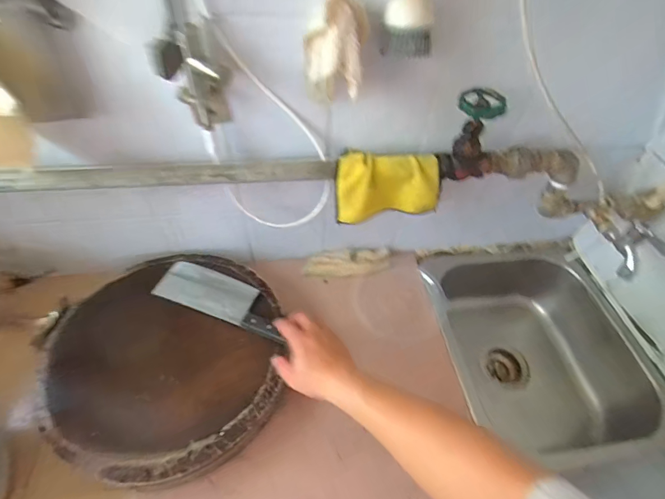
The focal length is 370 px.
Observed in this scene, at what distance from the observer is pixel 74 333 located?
1.906 ft

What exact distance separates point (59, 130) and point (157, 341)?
338mm

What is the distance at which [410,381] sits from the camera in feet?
2.057

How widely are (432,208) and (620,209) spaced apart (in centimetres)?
32.8

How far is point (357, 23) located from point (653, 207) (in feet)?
1.769

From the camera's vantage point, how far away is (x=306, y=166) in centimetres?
51.7

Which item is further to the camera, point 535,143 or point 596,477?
point 596,477

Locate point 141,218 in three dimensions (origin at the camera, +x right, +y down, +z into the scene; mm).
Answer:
(-342, -55, 651)

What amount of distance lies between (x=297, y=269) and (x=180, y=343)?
271 millimetres

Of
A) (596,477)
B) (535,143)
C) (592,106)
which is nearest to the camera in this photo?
(535,143)

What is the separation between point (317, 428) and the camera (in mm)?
554

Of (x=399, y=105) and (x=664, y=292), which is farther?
(x=664, y=292)

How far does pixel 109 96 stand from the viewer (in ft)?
1.537

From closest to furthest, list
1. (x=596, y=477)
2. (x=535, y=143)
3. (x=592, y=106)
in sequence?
(x=535, y=143) → (x=592, y=106) → (x=596, y=477)

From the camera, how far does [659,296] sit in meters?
0.627

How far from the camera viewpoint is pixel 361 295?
721mm

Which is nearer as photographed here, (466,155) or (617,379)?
(466,155)

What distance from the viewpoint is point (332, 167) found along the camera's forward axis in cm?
52.3

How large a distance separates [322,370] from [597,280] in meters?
0.618

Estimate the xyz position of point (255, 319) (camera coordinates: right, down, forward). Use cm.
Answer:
(-12.7, 11.7, 60.6)

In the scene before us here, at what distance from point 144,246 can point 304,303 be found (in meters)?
0.322

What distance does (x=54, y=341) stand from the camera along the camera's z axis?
57.6 cm

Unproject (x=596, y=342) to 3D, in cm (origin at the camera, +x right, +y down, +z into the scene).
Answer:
(52.8, 18.5, 73.0)
